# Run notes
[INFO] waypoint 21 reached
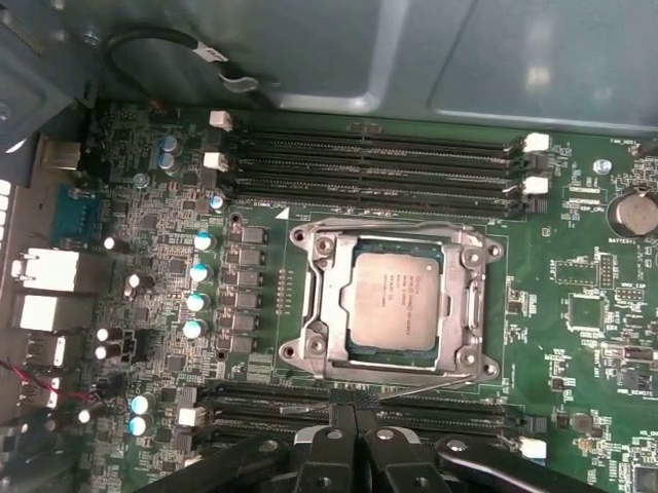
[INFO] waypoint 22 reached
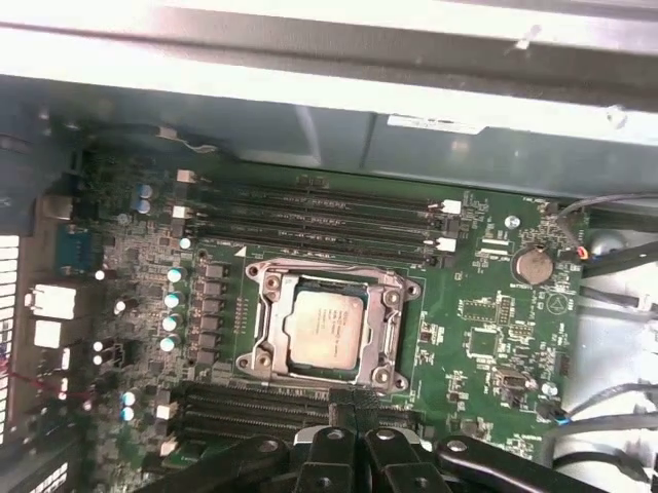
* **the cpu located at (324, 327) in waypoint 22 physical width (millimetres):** 44
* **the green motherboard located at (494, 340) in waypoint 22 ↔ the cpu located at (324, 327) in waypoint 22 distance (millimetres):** 101
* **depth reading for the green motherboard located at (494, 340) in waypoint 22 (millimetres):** 241
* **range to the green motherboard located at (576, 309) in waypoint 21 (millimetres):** 195
